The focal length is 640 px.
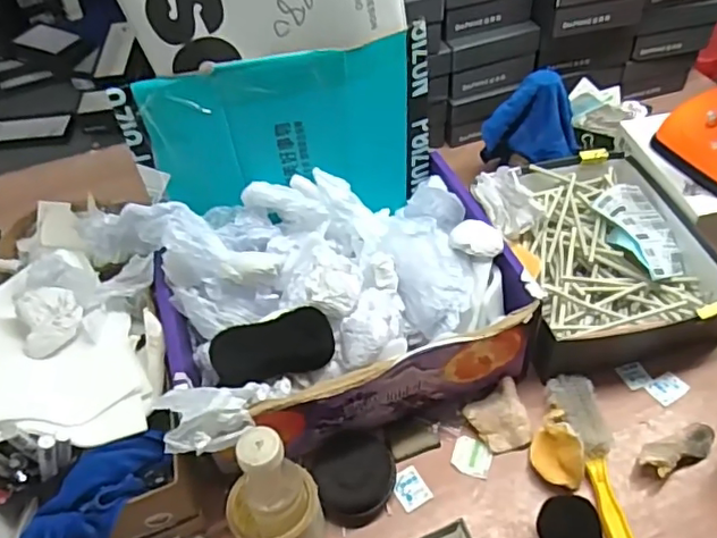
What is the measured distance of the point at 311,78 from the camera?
73.0 centimetres

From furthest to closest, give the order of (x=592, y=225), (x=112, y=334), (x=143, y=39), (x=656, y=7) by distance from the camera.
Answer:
(x=656, y=7) → (x=592, y=225) → (x=112, y=334) → (x=143, y=39)

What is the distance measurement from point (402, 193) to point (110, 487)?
50.3 centimetres

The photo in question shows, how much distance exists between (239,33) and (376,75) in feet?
0.53

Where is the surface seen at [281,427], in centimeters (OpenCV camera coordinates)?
(-7.9, 16.4, 67.0)

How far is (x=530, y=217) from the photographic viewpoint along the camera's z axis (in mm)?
869

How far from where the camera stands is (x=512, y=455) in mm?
731

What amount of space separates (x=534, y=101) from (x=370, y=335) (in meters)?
0.47

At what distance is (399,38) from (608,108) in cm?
44.4

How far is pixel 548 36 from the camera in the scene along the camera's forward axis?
1.01 metres

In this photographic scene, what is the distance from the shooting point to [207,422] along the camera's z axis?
2.013ft

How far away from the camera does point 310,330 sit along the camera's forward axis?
69.6cm

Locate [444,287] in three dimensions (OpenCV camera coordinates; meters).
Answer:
(0.099, 0.022, 0.737)

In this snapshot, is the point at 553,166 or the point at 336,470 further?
the point at 553,166

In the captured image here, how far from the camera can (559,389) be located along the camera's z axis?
75.3cm

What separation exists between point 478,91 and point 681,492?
2.249 ft

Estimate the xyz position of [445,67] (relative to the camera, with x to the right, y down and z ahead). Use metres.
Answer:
(0.139, -0.321, 1.016)

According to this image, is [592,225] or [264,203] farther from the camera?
[592,225]

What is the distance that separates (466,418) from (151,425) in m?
0.35

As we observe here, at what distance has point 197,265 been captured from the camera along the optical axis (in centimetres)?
74.8

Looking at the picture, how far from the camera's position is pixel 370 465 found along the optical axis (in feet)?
2.26

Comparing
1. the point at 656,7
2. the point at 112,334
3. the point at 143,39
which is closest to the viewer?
the point at 143,39

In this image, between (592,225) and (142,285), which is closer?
(142,285)
